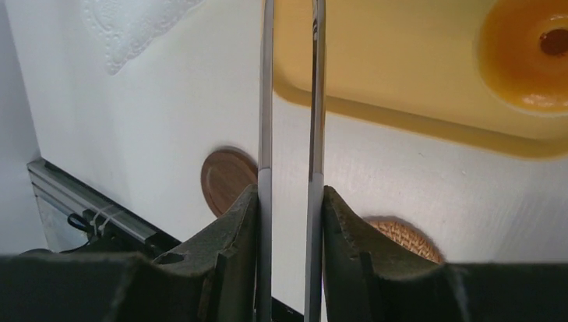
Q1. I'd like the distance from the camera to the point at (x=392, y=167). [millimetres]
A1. 245 mm.

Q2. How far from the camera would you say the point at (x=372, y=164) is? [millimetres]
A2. 254 mm.

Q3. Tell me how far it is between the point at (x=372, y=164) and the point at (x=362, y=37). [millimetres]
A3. 92 mm.

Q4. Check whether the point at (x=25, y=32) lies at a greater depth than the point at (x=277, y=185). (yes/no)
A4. Yes.

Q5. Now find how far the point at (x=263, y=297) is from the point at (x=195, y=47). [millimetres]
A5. 266 mm.

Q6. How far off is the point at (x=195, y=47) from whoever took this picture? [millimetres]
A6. 319 mm.

